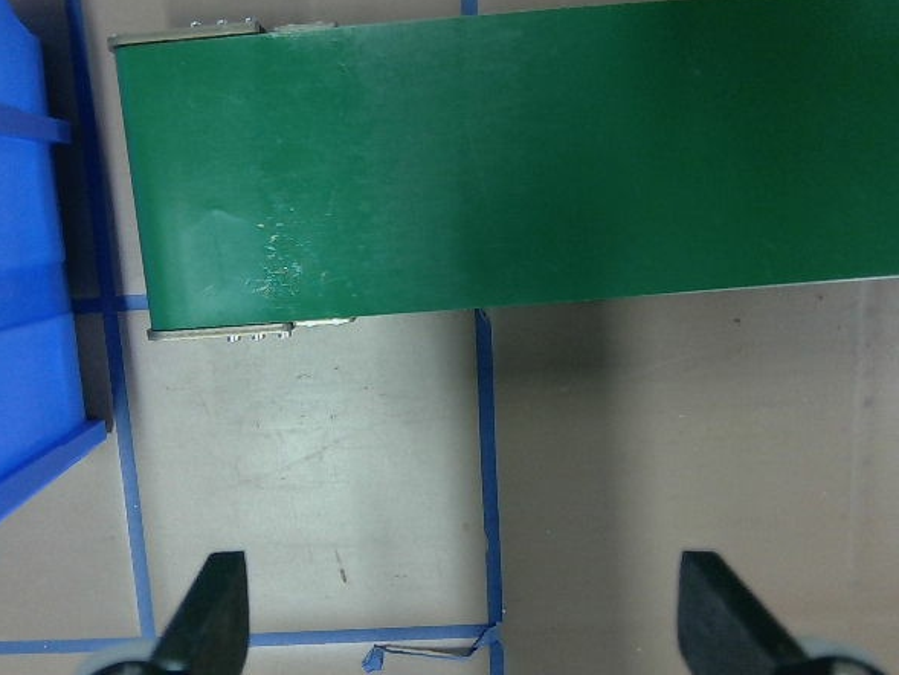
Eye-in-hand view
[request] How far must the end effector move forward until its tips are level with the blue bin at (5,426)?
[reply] Estimated 8.3 inches.
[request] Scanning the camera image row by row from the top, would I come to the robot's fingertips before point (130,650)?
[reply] Yes.
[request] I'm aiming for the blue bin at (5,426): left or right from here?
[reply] The blue bin at (5,426)? left.
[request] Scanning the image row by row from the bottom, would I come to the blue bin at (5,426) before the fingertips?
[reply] No.
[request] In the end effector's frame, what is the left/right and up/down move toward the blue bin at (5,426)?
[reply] Go 9.1 inches left and 1.1 inches down.
